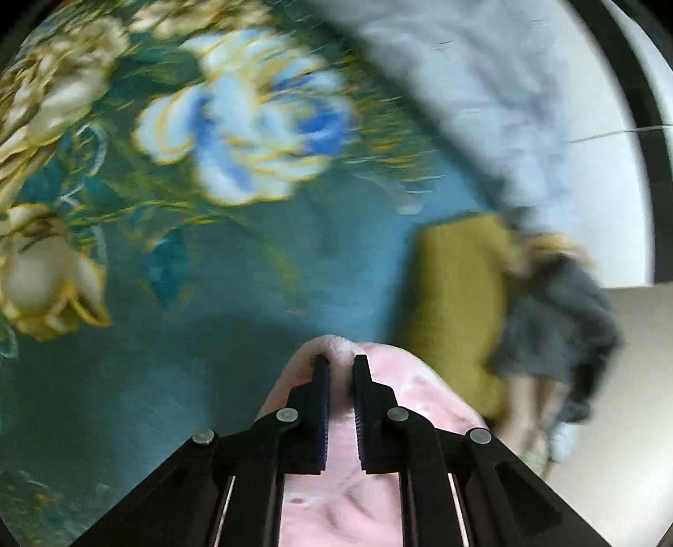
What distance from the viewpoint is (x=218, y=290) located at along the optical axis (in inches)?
6.45

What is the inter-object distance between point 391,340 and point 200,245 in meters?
0.157

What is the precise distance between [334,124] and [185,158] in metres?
0.134

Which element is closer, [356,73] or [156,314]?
[156,314]

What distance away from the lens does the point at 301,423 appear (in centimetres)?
7.1

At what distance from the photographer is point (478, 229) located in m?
0.256

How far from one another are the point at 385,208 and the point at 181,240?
0.167 metres

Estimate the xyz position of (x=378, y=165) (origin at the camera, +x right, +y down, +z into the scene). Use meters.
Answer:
(0.040, -0.102, 0.240)

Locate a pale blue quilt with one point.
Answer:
(470, 79)

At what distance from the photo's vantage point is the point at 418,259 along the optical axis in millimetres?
232

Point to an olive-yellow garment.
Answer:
[457, 299]

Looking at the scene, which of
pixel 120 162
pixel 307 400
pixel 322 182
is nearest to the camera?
pixel 307 400

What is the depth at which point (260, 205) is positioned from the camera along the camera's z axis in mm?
184

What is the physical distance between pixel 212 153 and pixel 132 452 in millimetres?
216

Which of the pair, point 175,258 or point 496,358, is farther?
point 496,358

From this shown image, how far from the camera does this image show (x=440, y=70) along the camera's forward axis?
252 millimetres

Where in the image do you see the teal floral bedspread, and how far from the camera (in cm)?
(171, 264), 14.8 cm

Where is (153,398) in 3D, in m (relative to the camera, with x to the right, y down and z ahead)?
(-0.115, 0.076, 0.127)

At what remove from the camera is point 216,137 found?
0.168 metres

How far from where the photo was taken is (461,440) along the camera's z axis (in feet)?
0.202

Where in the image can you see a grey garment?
[558, 325]
